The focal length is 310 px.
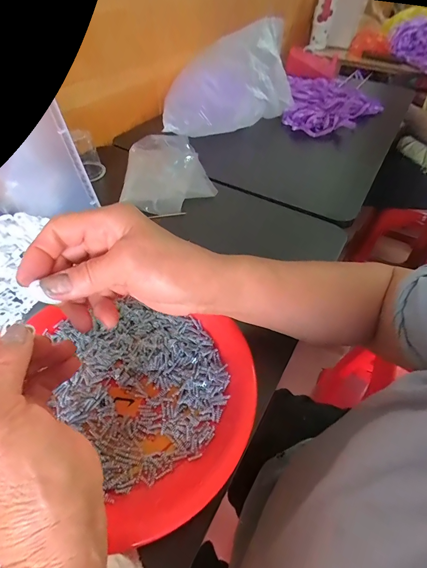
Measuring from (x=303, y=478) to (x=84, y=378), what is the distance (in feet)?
0.709

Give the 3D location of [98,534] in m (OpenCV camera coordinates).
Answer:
(-0.061, 0.134, 0.164)

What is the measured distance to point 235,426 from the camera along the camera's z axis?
0.850 feet

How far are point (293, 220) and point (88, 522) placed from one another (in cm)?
44.8

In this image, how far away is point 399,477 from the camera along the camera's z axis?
0.643ft

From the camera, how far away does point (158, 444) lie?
0.254 m

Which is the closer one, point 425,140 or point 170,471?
point 170,471

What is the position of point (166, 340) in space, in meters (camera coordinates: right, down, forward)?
(-0.047, 0.057, 0.313)

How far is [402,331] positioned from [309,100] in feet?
2.196

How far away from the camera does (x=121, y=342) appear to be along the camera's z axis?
30.8cm

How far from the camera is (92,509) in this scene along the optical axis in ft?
0.546

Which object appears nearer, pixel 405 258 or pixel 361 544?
pixel 361 544

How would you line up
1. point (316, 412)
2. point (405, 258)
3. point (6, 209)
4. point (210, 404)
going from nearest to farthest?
point (210, 404), point (6, 209), point (316, 412), point (405, 258)

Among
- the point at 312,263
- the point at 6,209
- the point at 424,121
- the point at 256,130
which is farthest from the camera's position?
the point at 424,121

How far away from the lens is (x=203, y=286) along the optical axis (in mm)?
219

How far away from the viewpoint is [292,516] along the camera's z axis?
24.7cm

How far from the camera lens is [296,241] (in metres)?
0.519

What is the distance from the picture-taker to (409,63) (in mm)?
1065

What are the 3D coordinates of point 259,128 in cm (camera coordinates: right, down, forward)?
(11.0, -37.5, 74.0)

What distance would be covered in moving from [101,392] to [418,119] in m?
1.093

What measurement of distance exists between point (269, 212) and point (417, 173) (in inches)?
27.80

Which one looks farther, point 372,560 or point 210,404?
point 210,404
